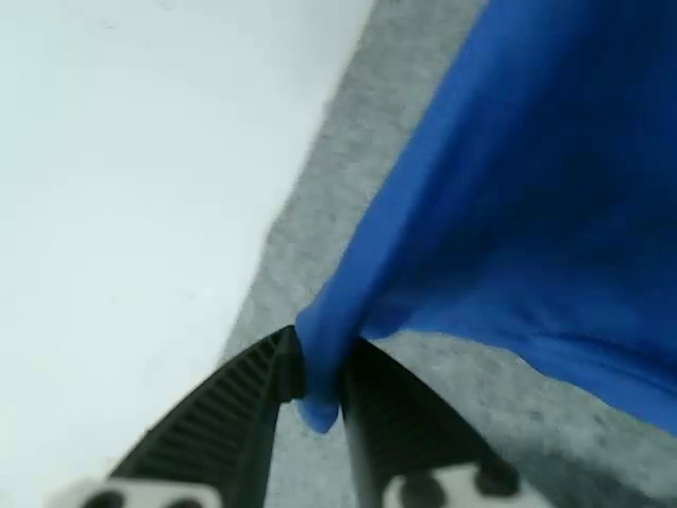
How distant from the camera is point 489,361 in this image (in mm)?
248

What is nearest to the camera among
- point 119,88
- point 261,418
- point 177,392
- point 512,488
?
point 512,488

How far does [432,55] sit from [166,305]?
26.6cm

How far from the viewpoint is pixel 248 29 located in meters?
0.298

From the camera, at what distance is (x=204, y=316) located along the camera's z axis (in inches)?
16.04

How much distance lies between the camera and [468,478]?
0.251 ft

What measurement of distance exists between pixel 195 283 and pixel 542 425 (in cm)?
26.8

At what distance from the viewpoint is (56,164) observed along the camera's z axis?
0.946 feet

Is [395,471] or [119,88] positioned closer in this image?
[395,471]

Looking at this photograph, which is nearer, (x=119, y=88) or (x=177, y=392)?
(x=119, y=88)

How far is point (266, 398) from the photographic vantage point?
0.335ft

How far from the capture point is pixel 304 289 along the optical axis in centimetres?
36.0

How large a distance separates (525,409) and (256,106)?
24.8 cm

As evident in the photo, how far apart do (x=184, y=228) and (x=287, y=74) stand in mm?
131

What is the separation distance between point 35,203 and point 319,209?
0.598 feet

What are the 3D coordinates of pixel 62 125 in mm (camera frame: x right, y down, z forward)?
(-159, -75, 279)

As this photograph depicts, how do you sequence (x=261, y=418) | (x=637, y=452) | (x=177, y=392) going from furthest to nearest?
1. (x=177, y=392)
2. (x=637, y=452)
3. (x=261, y=418)

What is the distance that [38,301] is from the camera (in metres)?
0.328

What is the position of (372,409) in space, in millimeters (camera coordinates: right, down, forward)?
(7, 32, 99)

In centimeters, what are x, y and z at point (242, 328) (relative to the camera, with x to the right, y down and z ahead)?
(-8.3, 6.5, 41.9)

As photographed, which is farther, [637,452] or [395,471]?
[637,452]

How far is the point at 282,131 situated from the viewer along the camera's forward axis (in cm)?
34.8

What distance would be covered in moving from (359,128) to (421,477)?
0.917ft
